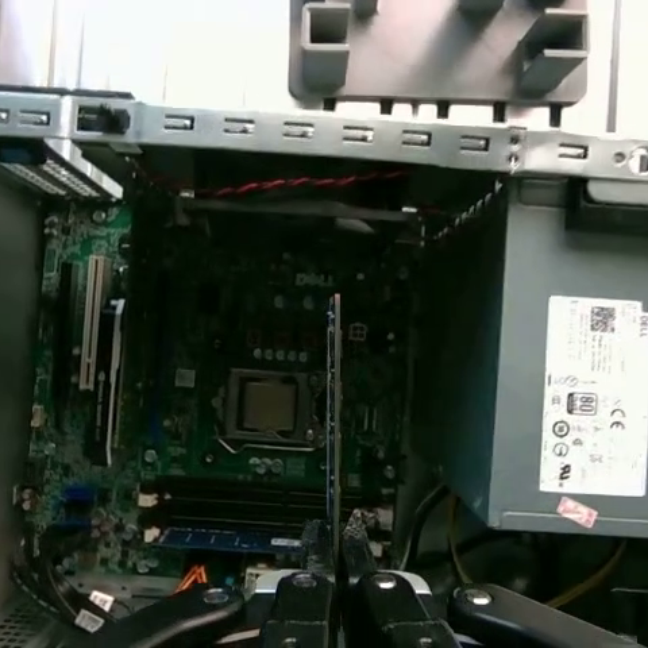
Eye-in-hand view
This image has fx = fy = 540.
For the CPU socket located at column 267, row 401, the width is 5.4 centimeters.
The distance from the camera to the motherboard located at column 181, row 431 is 35.3 centimeters.
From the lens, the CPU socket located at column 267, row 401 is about 34.8 centimeters away.
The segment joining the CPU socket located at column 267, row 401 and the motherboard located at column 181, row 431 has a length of 6.1 centimeters.
